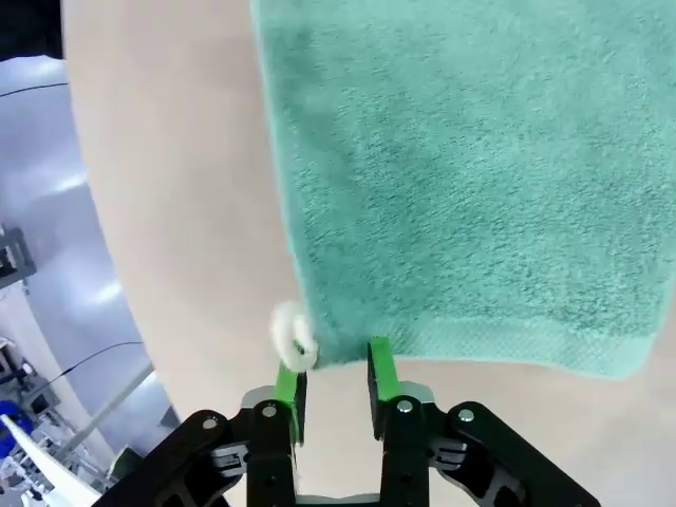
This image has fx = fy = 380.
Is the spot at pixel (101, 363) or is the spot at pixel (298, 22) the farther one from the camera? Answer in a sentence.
Of the spot at pixel (101, 363) and the spot at pixel (298, 22), the more remote from the camera is the spot at pixel (101, 363).
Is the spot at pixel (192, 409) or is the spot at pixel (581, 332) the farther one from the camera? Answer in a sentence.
Of the spot at pixel (192, 409) and the spot at pixel (581, 332), the more remote from the camera is the spot at pixel (192, 409).
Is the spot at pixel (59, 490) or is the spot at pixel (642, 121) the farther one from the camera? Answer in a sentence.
Of the spot at pixel (59, 490) and the spot at pixel (642, 121), the more remote from the camera is the spot at pixel (59, 490).
